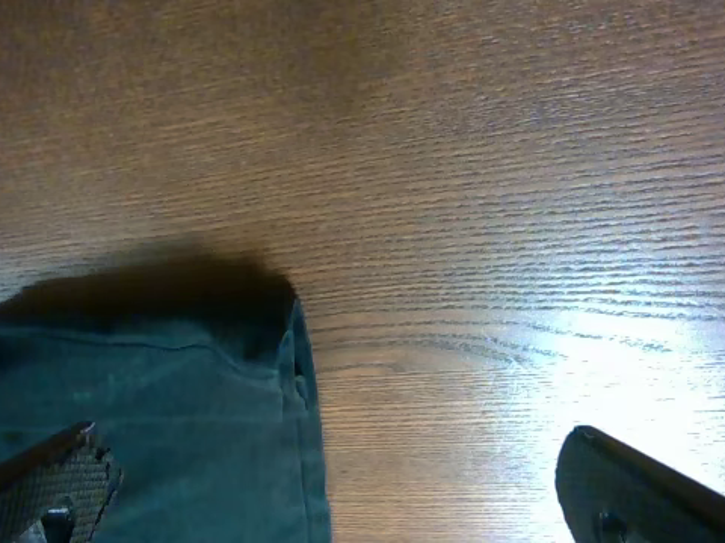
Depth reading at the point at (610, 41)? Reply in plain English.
In camera coordinates, the point at (610, 41) has a depth of 141 millimetres.
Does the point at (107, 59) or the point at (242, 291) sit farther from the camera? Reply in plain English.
When the point at (107, 59) and the point at (242, 291) are compared by camera distance, the farther is the point at (242, 291).
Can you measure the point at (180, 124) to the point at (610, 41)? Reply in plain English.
Between the point at (180, 124) and the point at (610, 41), the distance is 133 millimetres.
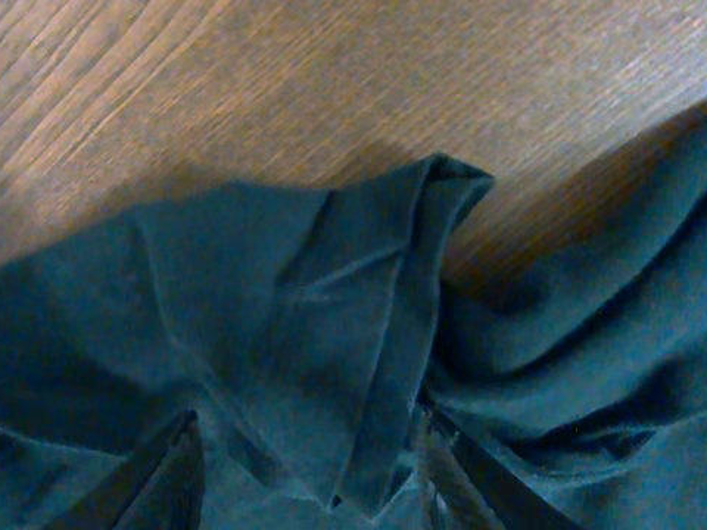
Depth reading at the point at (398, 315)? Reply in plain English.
In camera coordinates, the point at (398, 315) has a depth of 111 millimetres.
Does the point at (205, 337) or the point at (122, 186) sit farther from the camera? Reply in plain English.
When the point at (205, 337) and the point at (122, 186) are compared by camera distance, the farther is the point at (122, 186).
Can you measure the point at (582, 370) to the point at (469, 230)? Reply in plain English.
Between the point at (582, 370) and the point at (469, 230), the distance is 44 millimetres.
